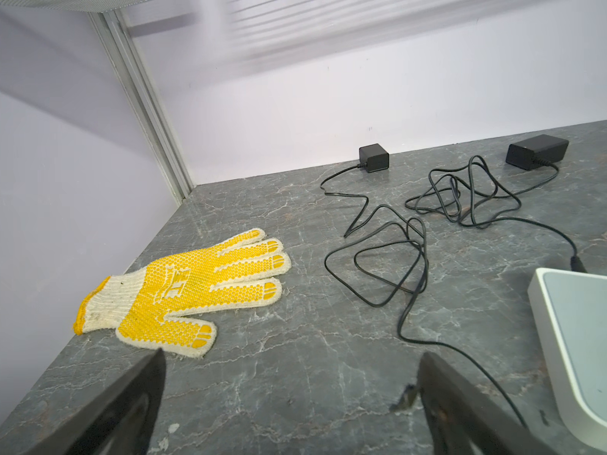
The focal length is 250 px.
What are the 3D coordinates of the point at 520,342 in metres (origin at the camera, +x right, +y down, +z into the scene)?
(0.152, 0.076, 0.193)

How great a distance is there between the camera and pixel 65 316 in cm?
30.3

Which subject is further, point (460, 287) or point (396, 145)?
point (396, 145)

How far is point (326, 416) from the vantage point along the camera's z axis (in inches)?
6.84

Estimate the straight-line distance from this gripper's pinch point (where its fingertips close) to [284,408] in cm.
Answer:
11.0

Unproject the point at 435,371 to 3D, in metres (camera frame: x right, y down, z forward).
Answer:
(0.043, 0.044, 0.088)

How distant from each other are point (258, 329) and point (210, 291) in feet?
0.25

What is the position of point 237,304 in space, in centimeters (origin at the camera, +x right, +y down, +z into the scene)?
(-6.6, 7.2, 25.2)

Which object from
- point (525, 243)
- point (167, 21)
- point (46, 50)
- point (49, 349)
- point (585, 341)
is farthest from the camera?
point (167, 21)

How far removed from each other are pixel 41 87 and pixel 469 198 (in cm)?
55.4

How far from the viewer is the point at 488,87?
17.33 inches

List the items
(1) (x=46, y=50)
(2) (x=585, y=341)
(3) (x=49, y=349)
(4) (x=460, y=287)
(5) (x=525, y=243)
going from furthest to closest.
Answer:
1. (1) (x=46, y=50)
2. (3) (x=49, y=349)
3. (5) (x=525, y=243)
4. (4) (x=460, y=287)
5. (2) (x=585, y=341)

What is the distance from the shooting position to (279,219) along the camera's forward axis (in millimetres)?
371

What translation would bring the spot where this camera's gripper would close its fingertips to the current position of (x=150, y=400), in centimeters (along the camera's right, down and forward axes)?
(-4.4, 0.6, -1.0)

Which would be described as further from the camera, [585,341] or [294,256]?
[294,256]

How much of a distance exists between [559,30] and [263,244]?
1.712 ft

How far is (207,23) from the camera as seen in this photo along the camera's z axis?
0.41 m

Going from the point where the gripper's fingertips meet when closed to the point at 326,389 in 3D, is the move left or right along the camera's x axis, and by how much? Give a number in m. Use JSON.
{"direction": "right", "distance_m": 0.024}

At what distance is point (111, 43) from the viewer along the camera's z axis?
15.78 inches

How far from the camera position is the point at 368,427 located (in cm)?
16.6

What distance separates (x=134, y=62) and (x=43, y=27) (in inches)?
4.99

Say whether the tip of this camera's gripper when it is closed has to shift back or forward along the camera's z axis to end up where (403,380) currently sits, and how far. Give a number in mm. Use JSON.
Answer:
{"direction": "forward", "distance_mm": 89}

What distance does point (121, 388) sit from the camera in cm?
7.1

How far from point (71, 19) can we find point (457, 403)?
1.882 feet

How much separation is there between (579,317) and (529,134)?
14.71 inches

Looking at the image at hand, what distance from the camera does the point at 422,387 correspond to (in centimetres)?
9.6

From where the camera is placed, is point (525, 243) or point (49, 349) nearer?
point (525, 243)
